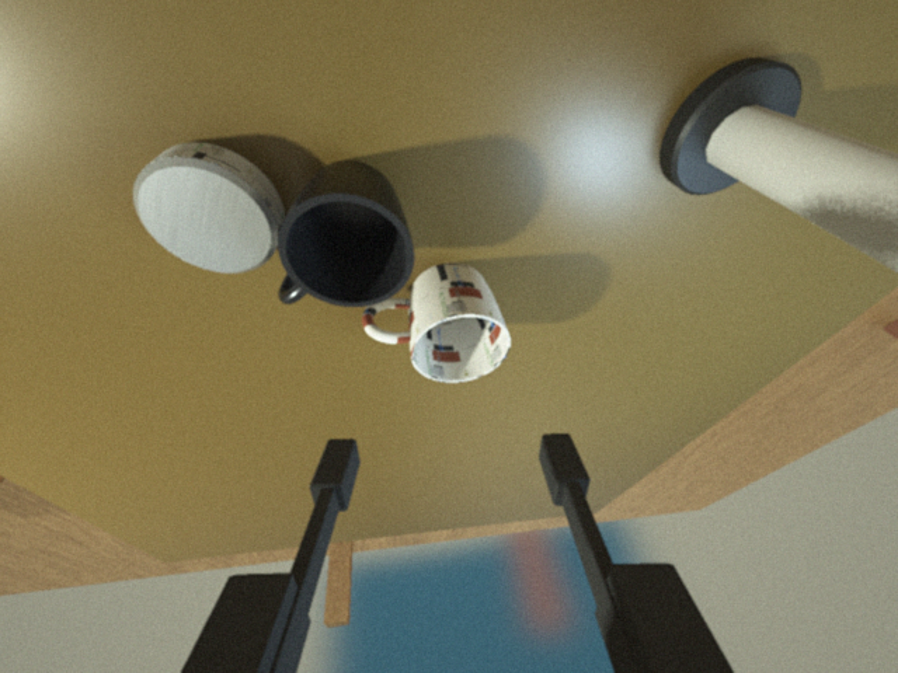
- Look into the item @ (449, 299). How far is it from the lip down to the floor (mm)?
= 76
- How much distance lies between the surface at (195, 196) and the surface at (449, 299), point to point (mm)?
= 185
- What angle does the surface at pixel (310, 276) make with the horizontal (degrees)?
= 86
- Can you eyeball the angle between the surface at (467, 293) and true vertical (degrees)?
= 2
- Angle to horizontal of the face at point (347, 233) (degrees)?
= 0
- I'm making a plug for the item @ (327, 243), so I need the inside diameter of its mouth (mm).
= 76
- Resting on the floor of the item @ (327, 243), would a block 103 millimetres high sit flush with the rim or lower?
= no
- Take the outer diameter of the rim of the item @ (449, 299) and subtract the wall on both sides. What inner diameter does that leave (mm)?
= 84
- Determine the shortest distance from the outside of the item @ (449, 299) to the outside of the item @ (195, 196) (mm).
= 84
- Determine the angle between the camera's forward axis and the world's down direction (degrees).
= 47
